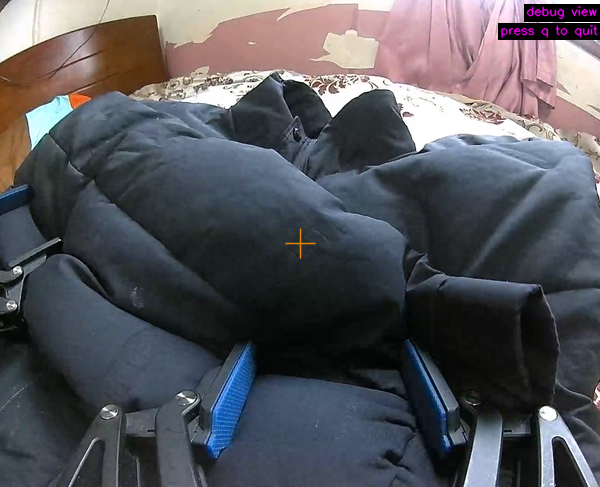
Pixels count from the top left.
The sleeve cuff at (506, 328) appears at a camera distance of 2.5 inches.
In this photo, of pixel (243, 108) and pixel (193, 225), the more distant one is pixel (243, 108).
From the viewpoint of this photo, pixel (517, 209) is 3.7 inches away.
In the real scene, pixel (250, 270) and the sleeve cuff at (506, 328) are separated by 3.6 inches, point to point.
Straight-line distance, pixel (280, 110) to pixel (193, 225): 8.8 inches.
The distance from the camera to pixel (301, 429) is 3.0 inches.
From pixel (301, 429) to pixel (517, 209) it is 4.9 inches.
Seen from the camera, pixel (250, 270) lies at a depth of 4.2 inches.
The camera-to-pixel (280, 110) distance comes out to 11.2 inches.
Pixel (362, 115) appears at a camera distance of 10.1 inches.
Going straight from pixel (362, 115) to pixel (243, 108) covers 5.3 inches.
